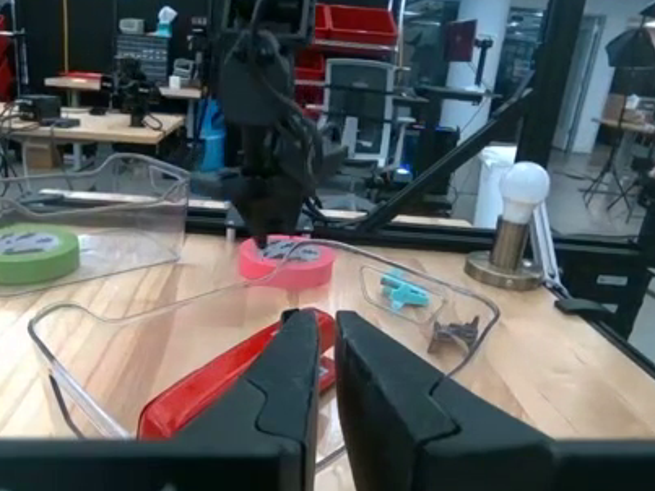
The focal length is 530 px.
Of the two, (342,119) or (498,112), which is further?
(342,119)

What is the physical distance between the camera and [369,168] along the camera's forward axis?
356.6 cm

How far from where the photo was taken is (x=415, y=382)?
0.245 feet

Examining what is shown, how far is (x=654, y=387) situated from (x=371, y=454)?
1.668 feet

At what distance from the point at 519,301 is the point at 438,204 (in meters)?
0.218

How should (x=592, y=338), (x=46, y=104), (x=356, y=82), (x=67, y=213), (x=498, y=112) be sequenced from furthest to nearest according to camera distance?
(x=356, y=82), (x=46, y=104), (x=498, y=112), (x=592, y=338), (x=67, y=213)

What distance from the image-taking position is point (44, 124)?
6.214 feet

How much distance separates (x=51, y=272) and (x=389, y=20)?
373.6 centimetres

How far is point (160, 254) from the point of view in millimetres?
624

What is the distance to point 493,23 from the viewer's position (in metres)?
4.229

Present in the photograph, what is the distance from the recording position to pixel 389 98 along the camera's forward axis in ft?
11.173

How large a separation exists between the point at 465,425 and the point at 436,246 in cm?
74.4

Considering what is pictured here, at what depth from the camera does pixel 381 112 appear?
11.178ft

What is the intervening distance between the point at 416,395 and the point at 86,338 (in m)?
0.447

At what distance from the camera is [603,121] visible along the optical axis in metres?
4.383

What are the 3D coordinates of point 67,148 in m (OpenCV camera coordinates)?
(-1.034, -0.385, 2.002)

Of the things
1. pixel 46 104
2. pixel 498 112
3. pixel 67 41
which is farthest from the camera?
pixel 67 41

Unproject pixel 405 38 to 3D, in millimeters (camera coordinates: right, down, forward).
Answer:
(599, -1618, 4172)

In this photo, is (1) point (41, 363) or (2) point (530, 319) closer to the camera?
(1) point (41, 363)

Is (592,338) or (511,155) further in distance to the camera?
(511,155)

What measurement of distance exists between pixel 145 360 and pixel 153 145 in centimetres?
165.1

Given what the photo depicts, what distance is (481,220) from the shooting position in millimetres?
862

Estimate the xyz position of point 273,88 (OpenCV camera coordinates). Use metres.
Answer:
(-0.046, -0.133, 0.444)
